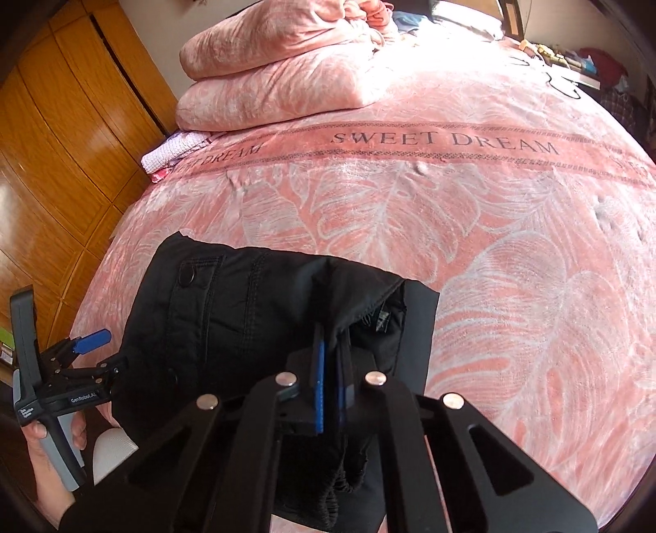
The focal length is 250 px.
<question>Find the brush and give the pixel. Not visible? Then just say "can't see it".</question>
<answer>can't see it</answer>
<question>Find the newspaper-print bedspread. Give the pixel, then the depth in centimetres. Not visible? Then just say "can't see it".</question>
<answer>can't see it</answer>
